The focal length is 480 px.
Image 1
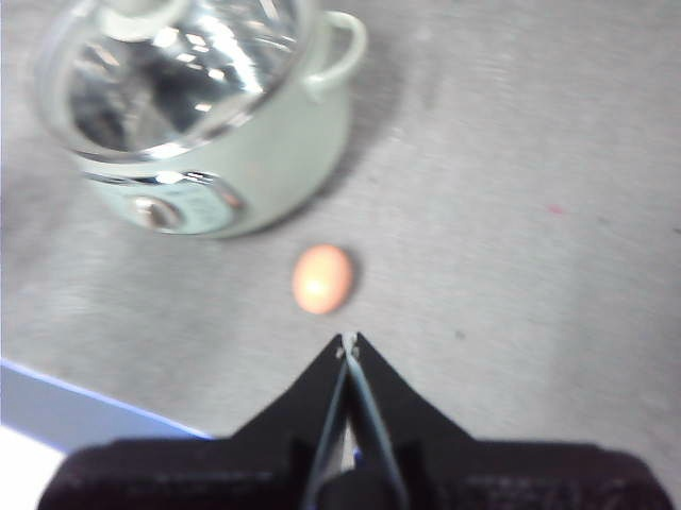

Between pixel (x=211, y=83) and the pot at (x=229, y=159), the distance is 22cm.
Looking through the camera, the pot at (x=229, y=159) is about 34cm away.
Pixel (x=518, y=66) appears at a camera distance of 47cm.
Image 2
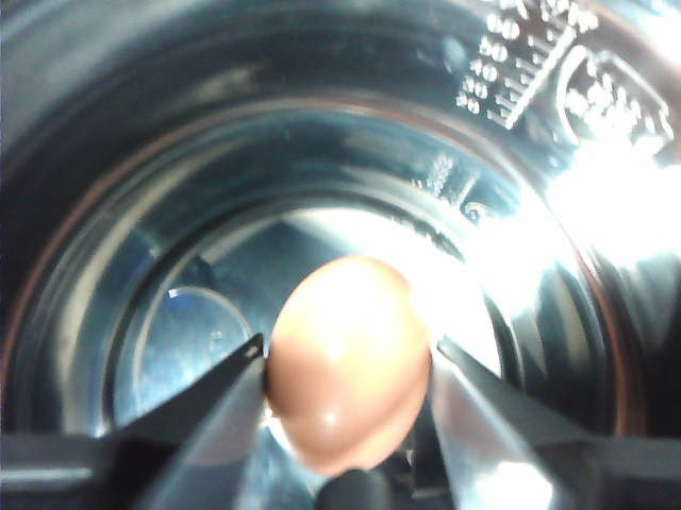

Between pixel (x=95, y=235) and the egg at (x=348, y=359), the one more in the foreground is the egg at (x=348, y=359).
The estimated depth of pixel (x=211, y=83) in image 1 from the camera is 52cm.
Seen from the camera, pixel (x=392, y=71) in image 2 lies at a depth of 15cm.
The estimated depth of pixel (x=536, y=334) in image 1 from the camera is 36cm.
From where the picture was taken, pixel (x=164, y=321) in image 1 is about 43cm away.
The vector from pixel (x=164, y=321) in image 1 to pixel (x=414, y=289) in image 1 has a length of 22cm.
